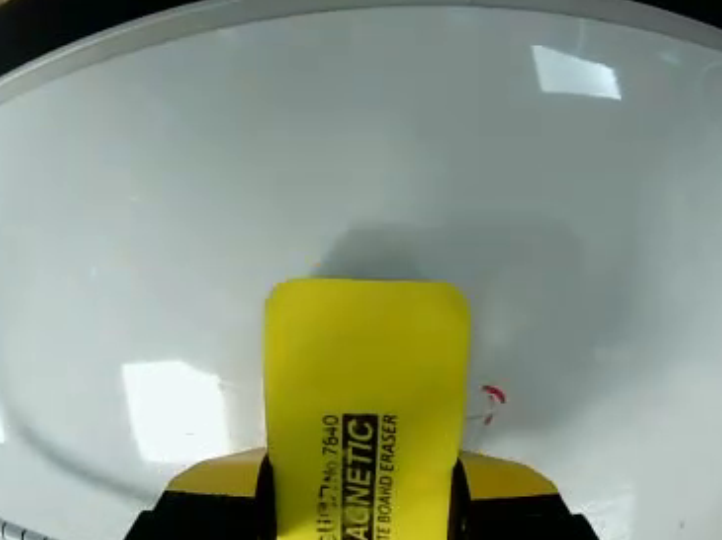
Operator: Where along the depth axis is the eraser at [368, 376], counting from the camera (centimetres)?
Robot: Roughly 9.1 cm from the viewpoint.
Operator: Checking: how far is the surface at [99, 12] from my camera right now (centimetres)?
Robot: About 12.9 cm.
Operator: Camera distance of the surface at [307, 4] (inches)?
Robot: Looks like 5.1 in.
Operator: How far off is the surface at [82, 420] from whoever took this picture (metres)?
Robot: That's 0.128 m.
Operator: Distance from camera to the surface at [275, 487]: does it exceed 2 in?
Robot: Yep.
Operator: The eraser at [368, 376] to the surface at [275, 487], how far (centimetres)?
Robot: Looks like 3.6 cm.
